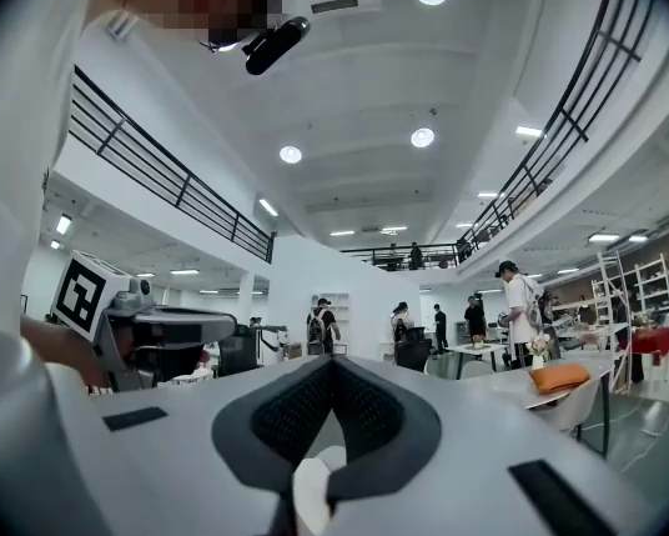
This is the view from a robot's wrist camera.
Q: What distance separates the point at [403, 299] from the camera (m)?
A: 4.34 m.
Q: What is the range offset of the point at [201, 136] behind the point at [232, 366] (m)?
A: 1.10 m.
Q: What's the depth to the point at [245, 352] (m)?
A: 2.33 m.
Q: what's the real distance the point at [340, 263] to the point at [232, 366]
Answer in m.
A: 3.39 m.
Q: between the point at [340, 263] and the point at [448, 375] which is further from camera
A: The point at [340, 263].
